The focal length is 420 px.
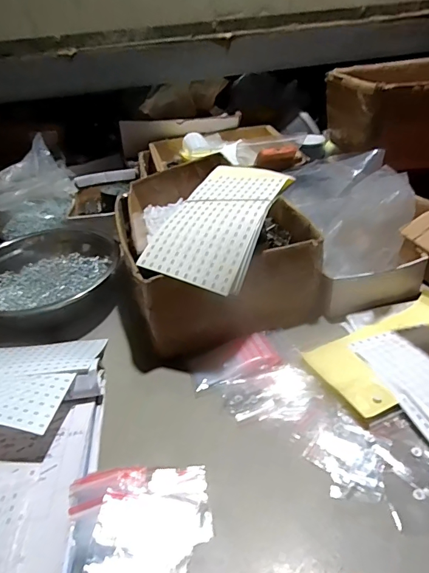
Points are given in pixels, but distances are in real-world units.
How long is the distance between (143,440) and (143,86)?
0.802 metres

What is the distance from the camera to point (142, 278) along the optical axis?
20.42 inches

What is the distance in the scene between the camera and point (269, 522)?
0.392 m

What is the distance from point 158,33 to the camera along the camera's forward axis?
85.3 cm

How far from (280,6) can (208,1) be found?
6.15 inches

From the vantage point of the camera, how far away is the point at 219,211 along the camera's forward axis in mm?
551

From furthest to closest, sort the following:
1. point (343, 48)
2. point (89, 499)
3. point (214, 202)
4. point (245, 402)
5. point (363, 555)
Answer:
point (343, 48), point (214, 202), point (245, 402), point (89, 499), point (363, 555)

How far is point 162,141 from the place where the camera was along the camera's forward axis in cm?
96.1

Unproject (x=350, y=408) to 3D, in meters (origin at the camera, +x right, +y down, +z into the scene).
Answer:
(0.152, 0.136, 0.473)

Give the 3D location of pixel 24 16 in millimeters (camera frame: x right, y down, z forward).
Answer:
(-357, -507, 794)

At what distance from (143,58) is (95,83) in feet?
0.372

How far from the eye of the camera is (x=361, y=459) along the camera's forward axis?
17.04 inches

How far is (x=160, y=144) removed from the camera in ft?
3.131

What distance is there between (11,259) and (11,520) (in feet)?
1.499

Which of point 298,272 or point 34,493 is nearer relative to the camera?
point 34,493

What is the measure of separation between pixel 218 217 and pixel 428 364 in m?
0.314

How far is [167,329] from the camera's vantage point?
0.549 meters

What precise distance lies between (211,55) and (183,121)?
0.489 ft

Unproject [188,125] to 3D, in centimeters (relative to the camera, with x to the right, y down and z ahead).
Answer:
(-6.1, -36.8, 96.9)

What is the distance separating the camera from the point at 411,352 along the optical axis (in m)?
0.533

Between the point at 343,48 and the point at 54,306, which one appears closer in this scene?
the point at 54,306

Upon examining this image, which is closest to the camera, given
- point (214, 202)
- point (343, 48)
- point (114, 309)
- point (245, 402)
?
point (245, 402)

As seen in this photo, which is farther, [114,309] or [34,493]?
[114,309]
